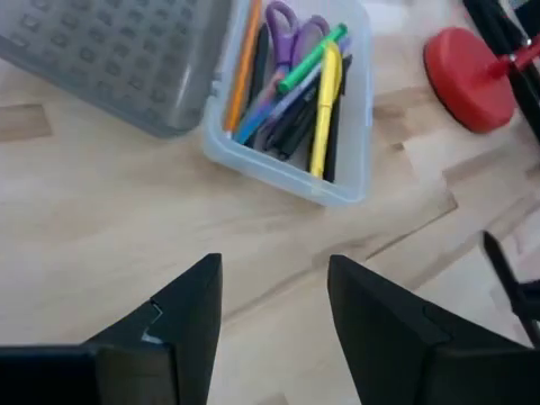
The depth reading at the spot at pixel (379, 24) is 17.3 inches.
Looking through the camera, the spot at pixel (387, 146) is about 14.8 inches away.
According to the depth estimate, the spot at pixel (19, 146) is 7.7 inches from the camera.
